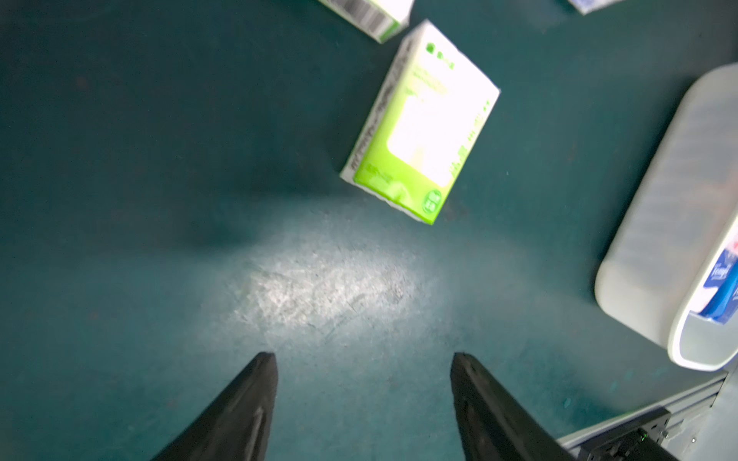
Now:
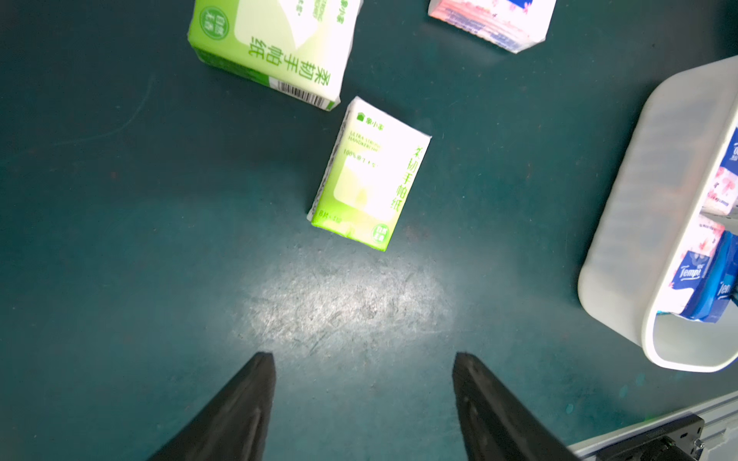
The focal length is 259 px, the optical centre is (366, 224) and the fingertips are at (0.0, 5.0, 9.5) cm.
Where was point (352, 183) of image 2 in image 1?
[410, 133]
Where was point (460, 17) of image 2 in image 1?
out of view
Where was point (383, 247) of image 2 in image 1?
[431, 218]
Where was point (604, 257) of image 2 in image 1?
[630, 252]
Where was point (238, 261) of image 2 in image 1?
[249, 223]
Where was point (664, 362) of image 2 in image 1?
[682, 361]
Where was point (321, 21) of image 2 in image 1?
out of view
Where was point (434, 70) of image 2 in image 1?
[499, 17]
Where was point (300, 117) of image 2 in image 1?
[343, 45]
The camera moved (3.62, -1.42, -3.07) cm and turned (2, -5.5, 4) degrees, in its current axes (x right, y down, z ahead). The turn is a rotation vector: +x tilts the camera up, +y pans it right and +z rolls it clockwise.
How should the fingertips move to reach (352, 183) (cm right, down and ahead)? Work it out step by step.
In image 1: (410, 133)
Lens distortion: small
With the camera's turn undone = (410, 133) rotated by (-2, 5.5, -4) degrees = (429, 138)
Parallax in x = 429 - 352 = 77 px
Pixels from centre = 429 - 366 = 63 px
Depth = (focal length · move right - pixels from centre · move ahead) / parallax = (259 · 3.62 - 63 · (-3.07)) / 77 = (937.58 - (-193.41)) / 77 = 1130.99 / 77 = 14.7 cm
Right of the camera = (x - centre x) · depth / focal length = (352 - 366) · 14.7 / 259 = -0.8 cm
Down from the camera = (y - centre y) · depth / focal length = (183 - 224) · 14.7 / 259 = -2.3 cm
From the fingertips = (right, down, depth) - fingertips = (-0.8, -2.3, 14.7) - (0.0, 5.0, 9.5) = (-0.8, -7.3, 5.2) cm
Is that point where the fingertips would close? no
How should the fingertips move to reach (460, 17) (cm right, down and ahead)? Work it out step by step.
In image 1: out of view, so can't triangulate
Depth by eye ≈ 16.0 cm
Right of the camera ≈ 5.8 cm
Down from the camera ≈ -12.1 cm
From the fingertips = (right, down, depth) - fingertips = (5.8, -12.1, 16.0) - (0.0, 5.0, 9.5) = (5.8, -17.1, 6.5) cm
Is that point where the fingertips would close? no
